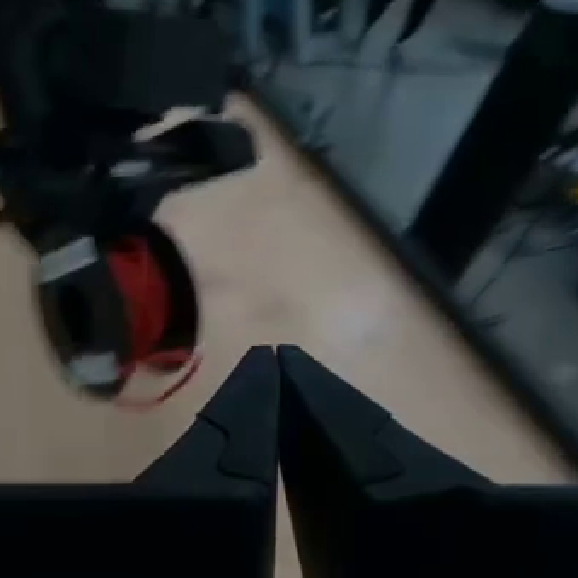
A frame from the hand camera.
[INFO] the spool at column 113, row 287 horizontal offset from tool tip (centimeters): 5.5 left
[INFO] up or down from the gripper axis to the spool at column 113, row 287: down
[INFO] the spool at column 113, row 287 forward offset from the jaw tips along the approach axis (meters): 0.111
